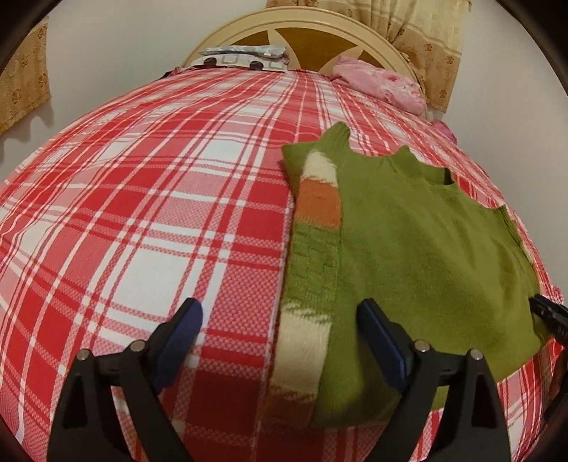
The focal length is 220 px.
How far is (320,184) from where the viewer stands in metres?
0.14

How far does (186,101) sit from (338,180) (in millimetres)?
405

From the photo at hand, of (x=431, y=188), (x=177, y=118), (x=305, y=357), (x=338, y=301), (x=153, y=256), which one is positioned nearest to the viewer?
(x=305, y=357)

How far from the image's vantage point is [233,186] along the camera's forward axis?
0.609 ft

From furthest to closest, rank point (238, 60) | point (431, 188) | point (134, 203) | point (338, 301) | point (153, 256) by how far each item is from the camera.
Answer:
point (238, 60), point (431, 188), point (134, 203), point (153, 256), point (338, 301)

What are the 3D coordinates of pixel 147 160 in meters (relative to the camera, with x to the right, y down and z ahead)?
(-0.146, -0.092, 0.198)

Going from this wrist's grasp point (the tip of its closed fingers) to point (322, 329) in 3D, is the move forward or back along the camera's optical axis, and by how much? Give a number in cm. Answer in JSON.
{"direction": "back", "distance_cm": 3.7}

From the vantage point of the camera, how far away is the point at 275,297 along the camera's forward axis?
0.414ft

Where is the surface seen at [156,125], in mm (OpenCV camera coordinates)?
(-187, -180, 259)

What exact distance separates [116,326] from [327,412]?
12.2cm

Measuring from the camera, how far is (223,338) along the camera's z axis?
0.11 m

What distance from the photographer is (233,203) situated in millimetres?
172

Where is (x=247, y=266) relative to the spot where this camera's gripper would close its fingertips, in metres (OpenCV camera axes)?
(-0.019, -0.020, 0.007)

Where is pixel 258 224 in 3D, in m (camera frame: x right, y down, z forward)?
(-0.015, -0.014, 0.162)

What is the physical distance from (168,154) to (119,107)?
41.1cm

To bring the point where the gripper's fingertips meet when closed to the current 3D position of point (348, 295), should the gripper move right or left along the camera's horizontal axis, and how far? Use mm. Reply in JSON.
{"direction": "right", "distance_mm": 38}

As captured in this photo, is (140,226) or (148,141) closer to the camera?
(140,226)

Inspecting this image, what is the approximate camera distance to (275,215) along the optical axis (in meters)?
0.17

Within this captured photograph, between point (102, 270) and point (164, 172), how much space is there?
11.5cm

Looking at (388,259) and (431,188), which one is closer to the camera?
(388,259)

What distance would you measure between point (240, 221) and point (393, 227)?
0.11 metres

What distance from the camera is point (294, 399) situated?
0.08 m

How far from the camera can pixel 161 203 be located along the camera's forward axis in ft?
0.53

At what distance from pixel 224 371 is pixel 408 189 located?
0.779 ft

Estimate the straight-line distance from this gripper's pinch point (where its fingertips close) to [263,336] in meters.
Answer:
0.03

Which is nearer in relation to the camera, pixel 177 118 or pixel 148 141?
pixel 148 141

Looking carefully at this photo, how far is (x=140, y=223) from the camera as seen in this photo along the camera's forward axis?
0.14 metres
